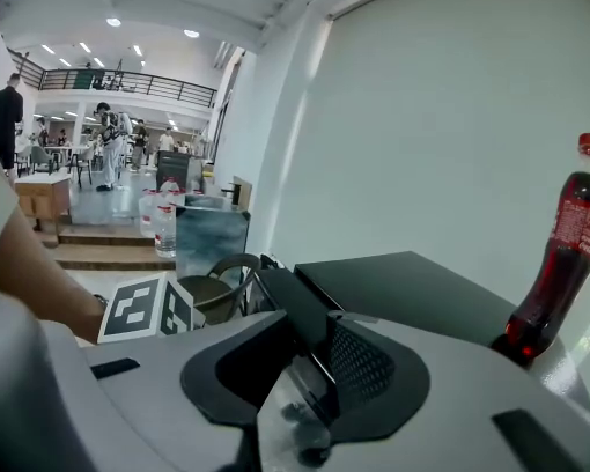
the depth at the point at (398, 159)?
586 mm
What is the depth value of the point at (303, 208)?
1117 mm
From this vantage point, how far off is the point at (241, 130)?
1728 mm
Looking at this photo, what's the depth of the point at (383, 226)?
661 mm
